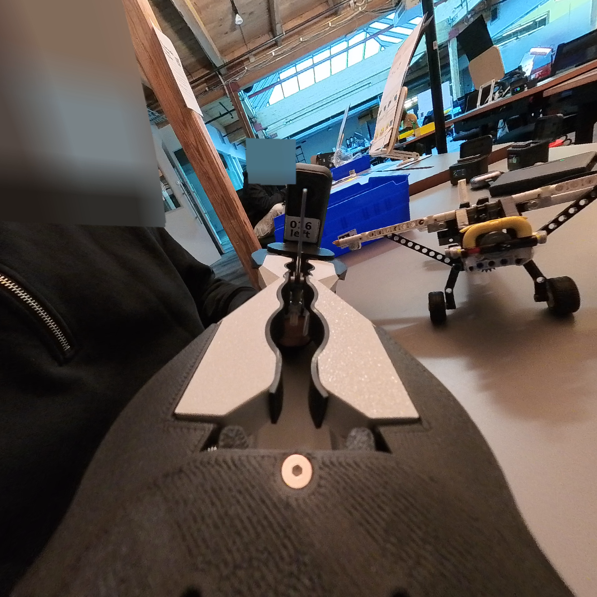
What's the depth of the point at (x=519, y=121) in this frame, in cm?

Its depth is about 245.0 centimeters.

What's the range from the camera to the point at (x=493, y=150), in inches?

The depth is 28.9 inches.

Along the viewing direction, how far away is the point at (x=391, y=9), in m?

Looks like 4.530 meters.

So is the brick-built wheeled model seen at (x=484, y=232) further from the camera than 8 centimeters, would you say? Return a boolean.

True

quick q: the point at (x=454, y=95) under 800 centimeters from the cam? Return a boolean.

True

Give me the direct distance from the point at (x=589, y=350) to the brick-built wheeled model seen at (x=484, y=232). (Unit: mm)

About 110 millimeters apart.

